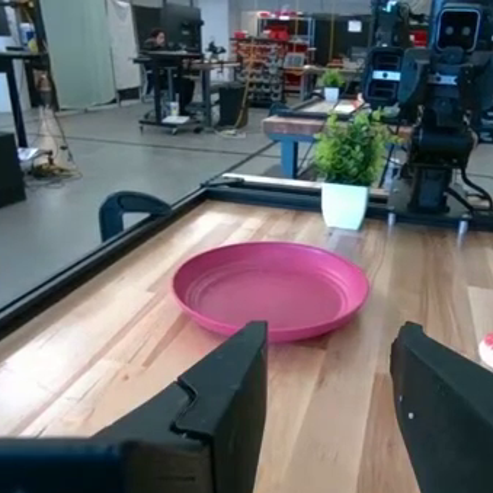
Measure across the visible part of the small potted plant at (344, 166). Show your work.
Actual size ≈ 9.2 cm
Opposite edges: (315, 155), (375, 178)
Apparent size = sqrt((375 - 315)^2 + (178 - 155)^2) = 64 px
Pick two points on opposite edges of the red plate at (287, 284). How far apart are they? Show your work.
Actual size ≈ 19.5 cm
Opposite edges: (175, 291), (368, 291)
Apparent size = 368 - 175 = 193 px
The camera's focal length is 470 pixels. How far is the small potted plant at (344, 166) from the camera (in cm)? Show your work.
Distance = focal length * actual size / apparent size = 470 * 9.2 / 64 = 67.6 cm
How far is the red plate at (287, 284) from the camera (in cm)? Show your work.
Distance = focal length * actual size / apparent size = 470 * 19.5 / 193 = 47.5 cm
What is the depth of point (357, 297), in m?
0.48
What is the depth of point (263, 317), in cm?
45.6
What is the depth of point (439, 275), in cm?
57.0
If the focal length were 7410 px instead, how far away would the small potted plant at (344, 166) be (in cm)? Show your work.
Distance = focal length * actual size / apparent size = 7410 * 9.2 / 64 = 1065.2 cm
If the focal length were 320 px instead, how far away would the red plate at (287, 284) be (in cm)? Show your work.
Distance = focal length * actual size / apparent size = 320 * 19.5 / 193 = 32.3 cm
